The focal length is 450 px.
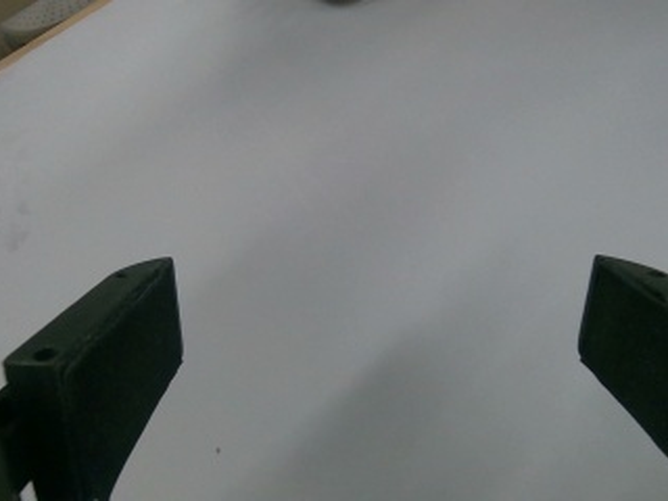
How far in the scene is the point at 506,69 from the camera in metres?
0.206

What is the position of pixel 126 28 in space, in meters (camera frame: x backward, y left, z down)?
(-0.313, 0.146, -0.156)

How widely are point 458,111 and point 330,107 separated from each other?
61 millimetres

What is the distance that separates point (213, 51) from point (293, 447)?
9.07 inches

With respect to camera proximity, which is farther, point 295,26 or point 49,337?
point 295,26

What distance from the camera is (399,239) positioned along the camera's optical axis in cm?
17.5

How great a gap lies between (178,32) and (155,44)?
0.017 meters

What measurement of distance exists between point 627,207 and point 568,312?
0.046 m

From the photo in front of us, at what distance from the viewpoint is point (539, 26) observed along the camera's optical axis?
0.707ft

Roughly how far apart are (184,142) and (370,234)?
0.118 metres

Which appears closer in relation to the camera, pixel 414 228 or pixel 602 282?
pixel 602 282

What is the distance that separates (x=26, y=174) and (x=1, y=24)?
1202mm

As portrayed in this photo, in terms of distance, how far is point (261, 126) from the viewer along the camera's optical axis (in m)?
0.226

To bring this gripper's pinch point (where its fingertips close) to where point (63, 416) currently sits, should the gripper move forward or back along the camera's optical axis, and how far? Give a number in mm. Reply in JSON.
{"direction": "back", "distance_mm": 54}

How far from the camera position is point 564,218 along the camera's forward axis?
163 mm

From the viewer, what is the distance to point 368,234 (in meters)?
0.179

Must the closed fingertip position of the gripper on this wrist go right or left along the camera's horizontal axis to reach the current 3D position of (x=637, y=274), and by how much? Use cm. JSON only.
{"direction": "right", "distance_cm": 4.7}

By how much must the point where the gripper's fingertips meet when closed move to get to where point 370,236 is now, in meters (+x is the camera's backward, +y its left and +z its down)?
(-0.065, -0.005, -0.012)

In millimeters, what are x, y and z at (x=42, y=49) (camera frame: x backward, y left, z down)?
(-328, 215, -149)

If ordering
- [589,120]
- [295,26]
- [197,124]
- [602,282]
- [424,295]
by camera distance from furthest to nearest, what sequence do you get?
[295,26]
[197,124]
[589,120]
[424,295]
[602,282]

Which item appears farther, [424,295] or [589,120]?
[589,120]

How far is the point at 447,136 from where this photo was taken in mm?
194

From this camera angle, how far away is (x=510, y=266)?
0.520 feet

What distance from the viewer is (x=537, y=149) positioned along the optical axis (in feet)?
0.593

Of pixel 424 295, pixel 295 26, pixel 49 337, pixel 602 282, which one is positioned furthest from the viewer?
pixel 295 26

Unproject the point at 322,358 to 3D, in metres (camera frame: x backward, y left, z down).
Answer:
(-0.158, 0.004, 0.037)

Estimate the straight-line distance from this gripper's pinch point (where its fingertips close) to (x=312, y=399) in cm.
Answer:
6.0
